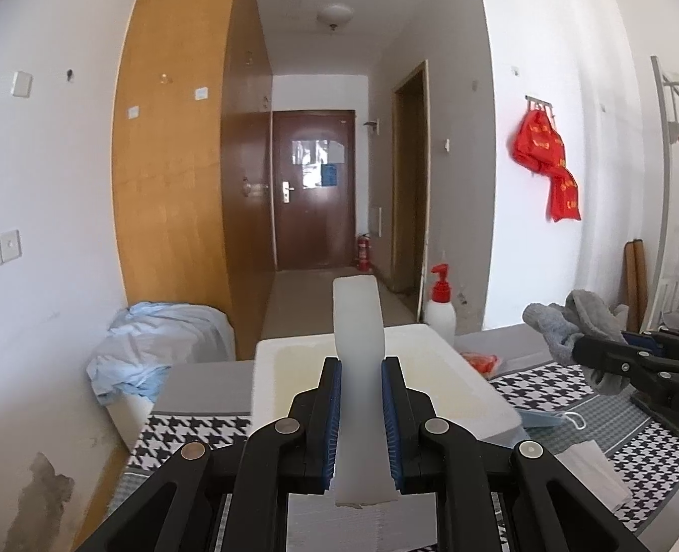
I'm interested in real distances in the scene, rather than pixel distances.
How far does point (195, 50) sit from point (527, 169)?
5.662 ft

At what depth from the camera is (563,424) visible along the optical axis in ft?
1.051

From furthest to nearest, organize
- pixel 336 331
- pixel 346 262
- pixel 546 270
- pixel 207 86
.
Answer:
pixel 346 262, pixel 546 270, pixel 207 86, pixel 336 331

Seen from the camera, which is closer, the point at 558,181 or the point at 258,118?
the point at 558,181

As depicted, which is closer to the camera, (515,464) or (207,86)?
(515,464)

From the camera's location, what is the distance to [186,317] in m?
1.244

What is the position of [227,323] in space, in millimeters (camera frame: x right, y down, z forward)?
(-526, 219, 1378)

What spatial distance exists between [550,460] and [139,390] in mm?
1214

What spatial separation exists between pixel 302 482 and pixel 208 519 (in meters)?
0.026

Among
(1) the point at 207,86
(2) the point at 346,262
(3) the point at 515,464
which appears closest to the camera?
(3) the point at 515,464

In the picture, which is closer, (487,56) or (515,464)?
(515,464)

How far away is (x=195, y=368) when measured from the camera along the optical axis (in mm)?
522

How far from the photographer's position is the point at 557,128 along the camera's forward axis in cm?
125.1

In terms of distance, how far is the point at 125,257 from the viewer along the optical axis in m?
1.261

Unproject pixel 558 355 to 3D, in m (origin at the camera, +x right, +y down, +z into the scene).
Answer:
(0.127, 0.046, 0.144)

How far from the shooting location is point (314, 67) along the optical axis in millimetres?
3109

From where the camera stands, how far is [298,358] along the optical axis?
11.28 inches

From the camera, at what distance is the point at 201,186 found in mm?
1239

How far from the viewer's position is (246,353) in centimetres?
163.7

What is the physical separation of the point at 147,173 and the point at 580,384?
1661 millimetres

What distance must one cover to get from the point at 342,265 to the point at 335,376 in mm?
3947

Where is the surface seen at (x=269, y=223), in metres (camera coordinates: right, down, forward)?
(-0.772, -0.574, 3.301)

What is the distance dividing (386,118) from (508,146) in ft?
6.204
